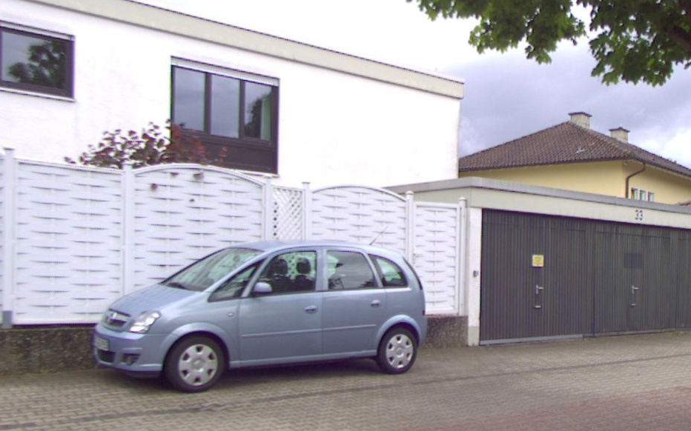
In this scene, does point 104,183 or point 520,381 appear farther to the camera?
point 104,183

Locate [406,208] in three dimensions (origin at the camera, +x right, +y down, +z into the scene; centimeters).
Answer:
(101, -10, 1195)

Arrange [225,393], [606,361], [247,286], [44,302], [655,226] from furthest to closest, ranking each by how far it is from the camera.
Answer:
[655,226] > [606,361] > [44,302] > [247,286] > [225,393]

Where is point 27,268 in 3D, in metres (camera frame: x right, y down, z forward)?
(-3.57, 0.60, 8.84)

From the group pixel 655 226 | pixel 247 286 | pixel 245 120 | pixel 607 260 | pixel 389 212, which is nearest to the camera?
pixel 247 286

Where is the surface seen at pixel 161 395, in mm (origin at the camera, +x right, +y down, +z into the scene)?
(-1838, 1750, 7580)

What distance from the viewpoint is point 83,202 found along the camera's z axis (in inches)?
364

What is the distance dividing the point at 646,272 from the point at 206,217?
32.6ft

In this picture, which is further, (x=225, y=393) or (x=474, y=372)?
(x=474, y=372)

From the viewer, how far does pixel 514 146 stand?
1419 inches

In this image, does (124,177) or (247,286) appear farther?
(124,177)

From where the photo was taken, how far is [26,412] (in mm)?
6645

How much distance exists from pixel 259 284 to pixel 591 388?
4.40 meters

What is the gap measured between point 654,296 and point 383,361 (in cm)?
895

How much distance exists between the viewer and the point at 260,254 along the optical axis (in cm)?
843

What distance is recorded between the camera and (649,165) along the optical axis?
107 ft

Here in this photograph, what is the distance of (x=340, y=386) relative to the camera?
324 inches

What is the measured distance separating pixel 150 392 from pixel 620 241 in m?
10.6

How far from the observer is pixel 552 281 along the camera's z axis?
44.7ft

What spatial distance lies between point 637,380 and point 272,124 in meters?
10.9

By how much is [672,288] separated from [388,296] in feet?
31.8

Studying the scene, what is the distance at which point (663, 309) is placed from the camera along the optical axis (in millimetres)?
15594

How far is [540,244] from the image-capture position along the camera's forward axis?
44.2 feet
